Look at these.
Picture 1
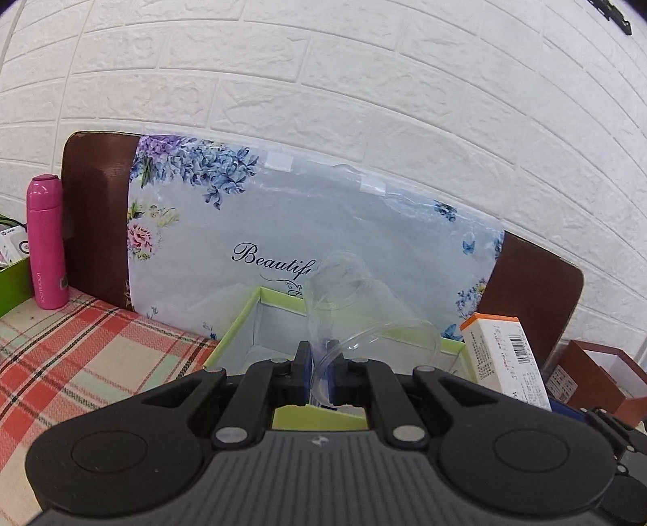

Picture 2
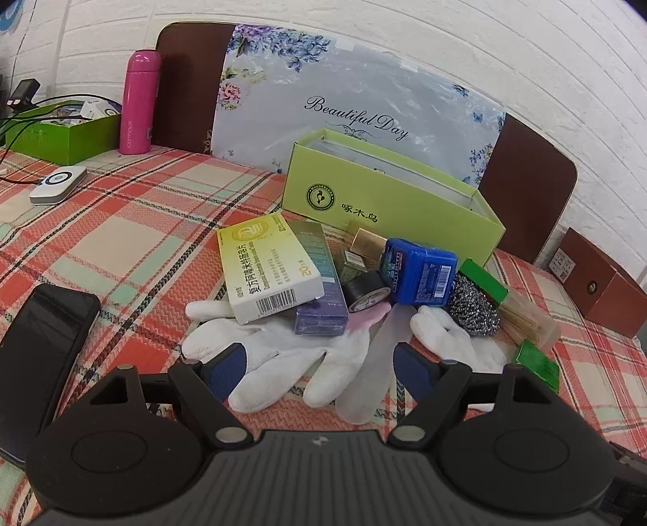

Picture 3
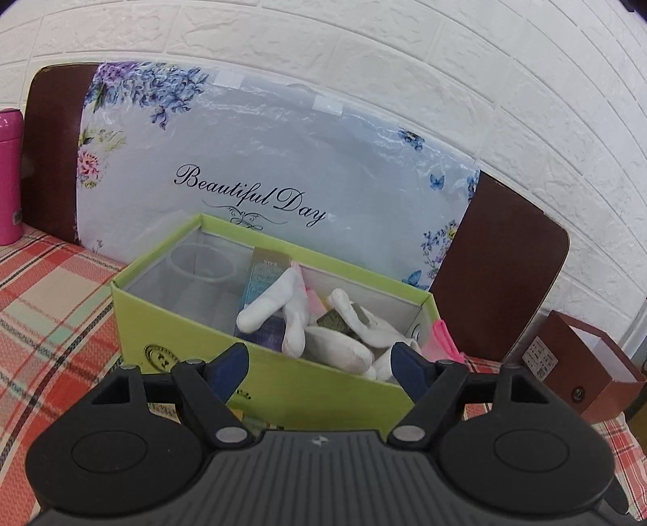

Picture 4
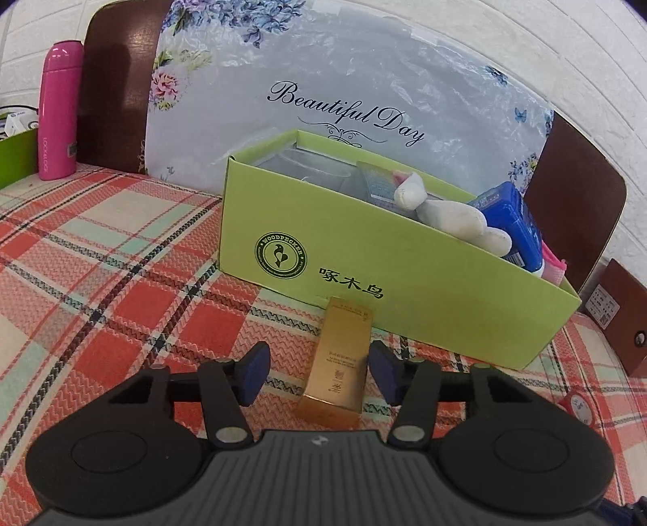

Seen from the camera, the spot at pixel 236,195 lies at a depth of 18.1 centimetres.
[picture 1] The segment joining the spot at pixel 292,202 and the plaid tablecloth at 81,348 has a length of 32.3 centimetres.
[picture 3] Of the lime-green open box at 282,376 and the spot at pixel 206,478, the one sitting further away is the lime-green open box at 282,376.
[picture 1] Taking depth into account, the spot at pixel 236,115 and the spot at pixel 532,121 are 39.2 centimetres apart.
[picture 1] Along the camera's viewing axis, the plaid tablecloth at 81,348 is 28.2 centimetres out.
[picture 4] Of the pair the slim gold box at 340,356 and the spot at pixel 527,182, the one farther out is the spot at pixel 527,182.
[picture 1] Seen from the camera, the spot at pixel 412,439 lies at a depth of 5.7 centimetres.
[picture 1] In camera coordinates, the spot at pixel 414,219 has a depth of 33.1 centimetres.
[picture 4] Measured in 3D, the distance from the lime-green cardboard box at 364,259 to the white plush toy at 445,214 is 5.9 centimetres.
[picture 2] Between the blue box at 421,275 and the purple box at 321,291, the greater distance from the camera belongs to the blue box.
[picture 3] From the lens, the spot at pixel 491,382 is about 8.3 centimetres away.
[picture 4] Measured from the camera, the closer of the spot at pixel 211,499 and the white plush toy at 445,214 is the spot at pixel 211,499.
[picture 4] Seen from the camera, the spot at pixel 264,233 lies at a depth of 19.3 centimetres.
